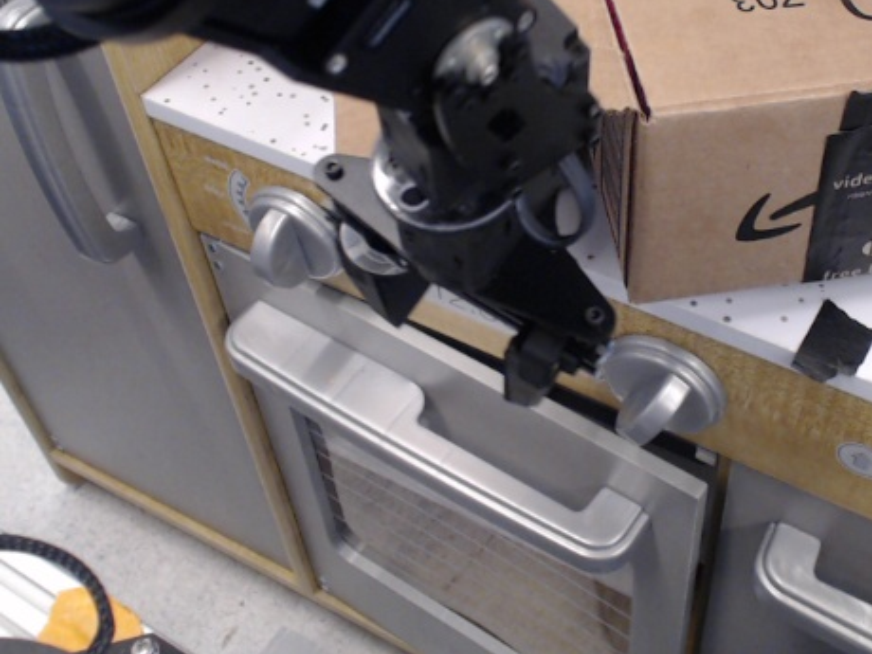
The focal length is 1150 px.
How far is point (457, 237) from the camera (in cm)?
28.7
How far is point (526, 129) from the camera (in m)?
0.257
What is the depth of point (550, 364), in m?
0.332
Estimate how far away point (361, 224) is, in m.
0.349
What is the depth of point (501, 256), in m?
0.325
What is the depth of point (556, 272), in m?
0.330
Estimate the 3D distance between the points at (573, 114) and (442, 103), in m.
0.047
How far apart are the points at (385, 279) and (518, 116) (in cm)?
13.7
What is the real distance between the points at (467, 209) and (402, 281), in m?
0.106
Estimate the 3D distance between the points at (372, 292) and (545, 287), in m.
0.071
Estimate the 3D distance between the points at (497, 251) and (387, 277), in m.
0.066
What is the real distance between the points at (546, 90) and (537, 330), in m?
0.107
